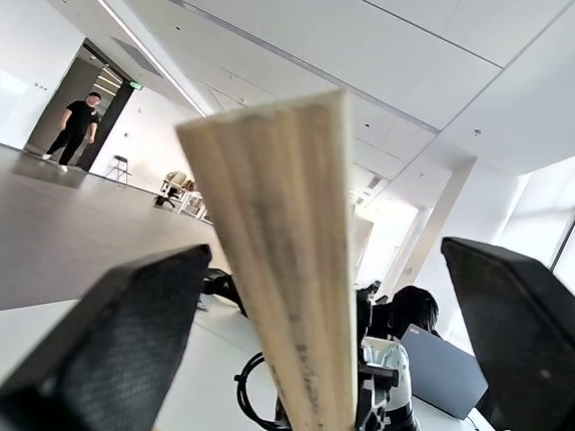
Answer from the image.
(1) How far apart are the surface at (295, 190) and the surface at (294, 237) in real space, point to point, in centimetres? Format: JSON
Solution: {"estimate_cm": 1.4}
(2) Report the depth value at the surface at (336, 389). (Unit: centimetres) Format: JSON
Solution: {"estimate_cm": 13.2}
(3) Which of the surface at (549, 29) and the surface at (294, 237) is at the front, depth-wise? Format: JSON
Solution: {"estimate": "surface at (294, 237)"}
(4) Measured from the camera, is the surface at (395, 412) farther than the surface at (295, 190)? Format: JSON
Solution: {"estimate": true}
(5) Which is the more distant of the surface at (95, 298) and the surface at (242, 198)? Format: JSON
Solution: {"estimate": "surface at (242, 198)"}
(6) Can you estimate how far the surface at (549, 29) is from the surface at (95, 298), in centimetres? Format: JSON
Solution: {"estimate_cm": 227.6}
